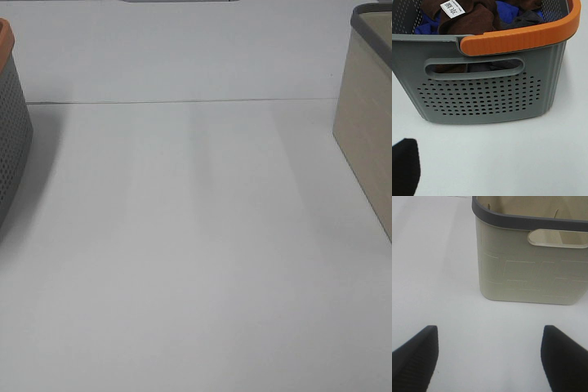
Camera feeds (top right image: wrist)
How long is a straight line from the fingertips to the blue cloth at (505, 13)?
42.9 cm
